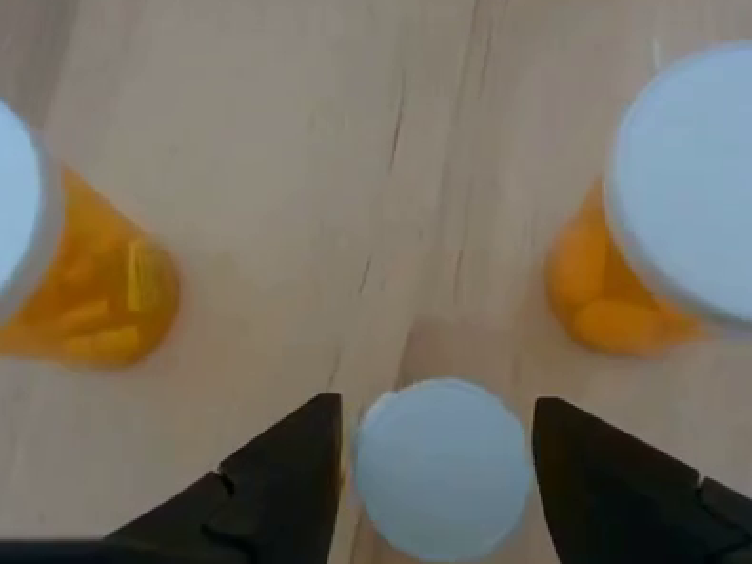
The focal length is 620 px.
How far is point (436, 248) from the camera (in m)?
0.159
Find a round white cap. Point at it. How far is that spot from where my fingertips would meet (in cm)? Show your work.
Where the fingertips would meet: pixel (449, 431), depth ≈ 11.0 cm
Round white cap: pixel (440, 448), depth ≈ 8.8 cm
Forward = object depth − fingertip depth = 8.8 − 11.0 = -2.2 cm
Right of the fingertips ≈ -0.3 cm
Down from the fingertips ≈ -0.1 cm
Straight-line distance = √(forward² + right² + down²) = √((-2.2)² + (-0.3)² + (-0.1)²) = 2.2 cm
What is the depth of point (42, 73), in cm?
17.2
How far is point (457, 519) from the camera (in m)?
0.088
